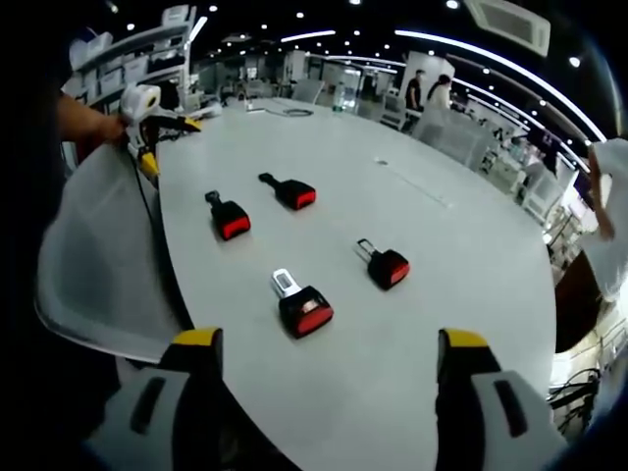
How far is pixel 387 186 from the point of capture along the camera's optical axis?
0.492 metres

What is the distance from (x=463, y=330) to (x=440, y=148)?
101.7 cm

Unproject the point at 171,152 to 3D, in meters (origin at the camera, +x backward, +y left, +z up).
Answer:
(-0.539, 0.519, 0.303)

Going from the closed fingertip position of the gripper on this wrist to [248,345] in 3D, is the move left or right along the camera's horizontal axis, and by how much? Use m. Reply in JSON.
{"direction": "left", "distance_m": 0.083}

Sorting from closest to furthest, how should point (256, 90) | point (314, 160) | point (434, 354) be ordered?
point (434, 354) → point (314, 160) → point (256, 90)

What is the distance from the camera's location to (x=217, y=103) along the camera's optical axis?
0.919 m

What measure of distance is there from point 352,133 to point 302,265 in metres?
0.750

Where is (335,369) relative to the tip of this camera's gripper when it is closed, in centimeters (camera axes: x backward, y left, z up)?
(-6.8, -1.2, -8.0)

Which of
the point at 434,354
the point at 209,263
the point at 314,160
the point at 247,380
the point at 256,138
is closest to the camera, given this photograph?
the point at 247,380

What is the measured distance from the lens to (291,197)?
359mm

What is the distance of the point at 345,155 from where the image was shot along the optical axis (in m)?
0.609

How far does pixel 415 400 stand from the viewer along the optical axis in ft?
0.547

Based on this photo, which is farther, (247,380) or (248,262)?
(248,262)

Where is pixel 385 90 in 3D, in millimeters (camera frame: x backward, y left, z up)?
(-4160, -1680, 3840)

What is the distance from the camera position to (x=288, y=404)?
15.9 cm

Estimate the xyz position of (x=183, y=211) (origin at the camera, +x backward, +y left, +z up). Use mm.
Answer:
(-336, 263, 54)

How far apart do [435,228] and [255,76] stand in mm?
5867

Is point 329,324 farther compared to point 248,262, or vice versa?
point 248,262

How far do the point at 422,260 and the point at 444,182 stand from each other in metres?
0.449

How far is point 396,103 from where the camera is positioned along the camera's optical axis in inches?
99.25

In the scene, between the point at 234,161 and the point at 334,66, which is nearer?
the point at 234,161

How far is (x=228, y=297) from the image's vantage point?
0.236 metres

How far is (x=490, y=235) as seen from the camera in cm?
42.6

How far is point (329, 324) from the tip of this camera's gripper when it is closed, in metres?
0.114

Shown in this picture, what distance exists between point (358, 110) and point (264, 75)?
2681mm

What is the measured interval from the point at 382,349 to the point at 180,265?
0.298 m

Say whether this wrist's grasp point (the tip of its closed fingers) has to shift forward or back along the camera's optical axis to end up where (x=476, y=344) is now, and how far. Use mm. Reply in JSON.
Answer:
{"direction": "back", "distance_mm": 52}
